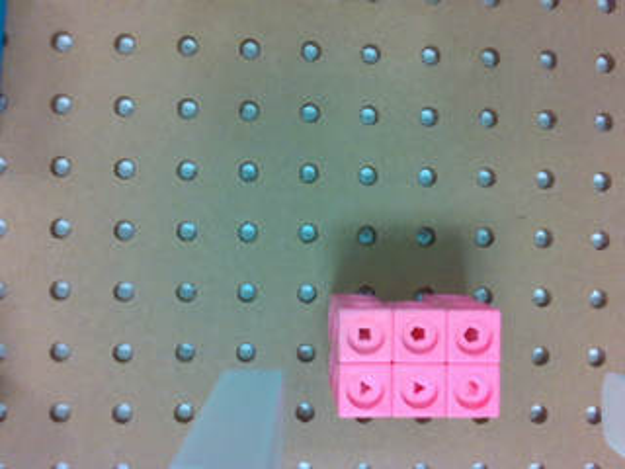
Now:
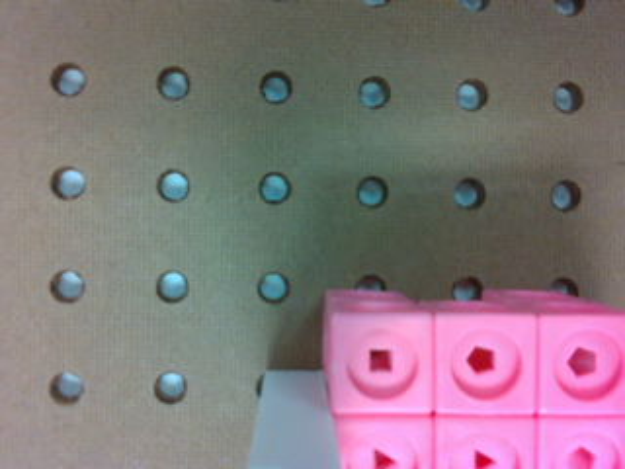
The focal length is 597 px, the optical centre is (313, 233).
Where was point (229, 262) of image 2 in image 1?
[280, 278]
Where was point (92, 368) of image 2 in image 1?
[200, 340]
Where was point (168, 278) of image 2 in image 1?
[244, 287]
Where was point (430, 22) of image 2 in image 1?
[402, 133]
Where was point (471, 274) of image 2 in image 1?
[427, 285]
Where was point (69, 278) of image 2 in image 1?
[186, 287]
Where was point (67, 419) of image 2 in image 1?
[185, 371]
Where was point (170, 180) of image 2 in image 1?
[245, 228]
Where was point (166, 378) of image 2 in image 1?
[243, 347]
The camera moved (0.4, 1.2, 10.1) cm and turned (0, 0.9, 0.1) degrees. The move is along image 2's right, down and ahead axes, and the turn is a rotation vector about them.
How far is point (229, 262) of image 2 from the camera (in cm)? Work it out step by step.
Same point in image 1: (280, 278)
Lens distortion: small
Corrected for the turn = (280, 278) rotated by (0, -0.9, -0.1) degrees = (271, 278)
Shift in x = 271 - 229 = 42 px
Pixels from centre = 271 - 313 = -42 px
Depth = (focal length × move right - pixels from centre × move ahead) / shift = (597 × 0.4 - (-42) × 10.1) / 42 = (238.8 - (-424.2)) / 42 = 663 / 42 = 15.8 cm
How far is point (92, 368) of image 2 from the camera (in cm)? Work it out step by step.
Same point in image 1: (200, 340)
Lens distortion: small
Corrected for the turn = (200, 340) rotated by (0, -0.9, -0.1) degrees = (190, 341)
Shift in x = 190 - 92 = 98 px
Pixels from centre = 190 - 313 = -123 px
Depth = (focal length × move right - pixels from centre × move ahead) / shift = (597 × 0.4 - (-123) × 10.1) / 98 = (238.8 - (-1242.3)) / 98 = 1481.1 / 98 = 15.1 cm
